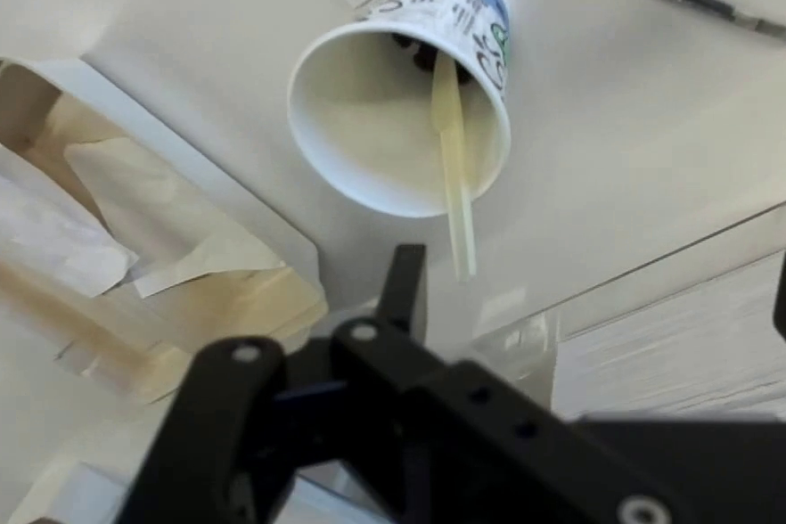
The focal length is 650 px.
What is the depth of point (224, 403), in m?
0.10
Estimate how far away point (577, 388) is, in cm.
43.0
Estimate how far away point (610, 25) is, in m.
0.33
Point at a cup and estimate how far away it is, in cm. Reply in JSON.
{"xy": [359, 102], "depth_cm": 29.0}
